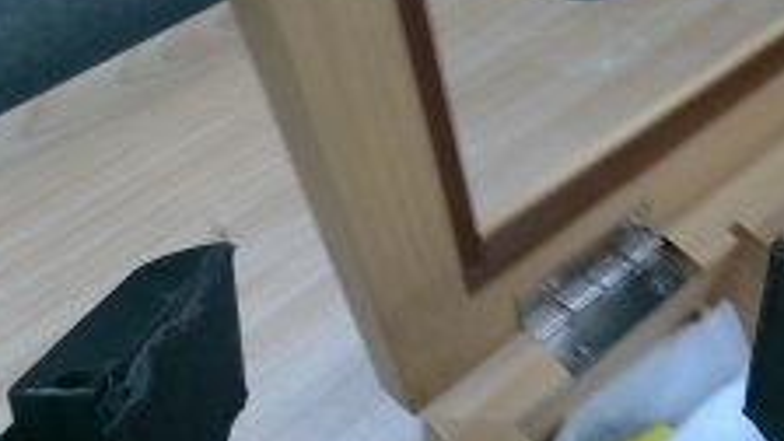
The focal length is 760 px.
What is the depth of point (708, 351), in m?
0.172
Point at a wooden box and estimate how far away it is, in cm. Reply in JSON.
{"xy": [509, 117], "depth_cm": 28.8}
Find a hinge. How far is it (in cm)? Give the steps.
Location: (596, 299)
Endpoints: (575, 263), (631, 326)
Span in pixels = √((631 − 575)² + (326 − 263)²) = 84 px
True span ≈ 1.7 cm
Depth = focal length × true span / span in pixels = 760 × 1.7 / 84 = 15.4 cm
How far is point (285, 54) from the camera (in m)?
0.096
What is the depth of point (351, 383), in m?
0.226
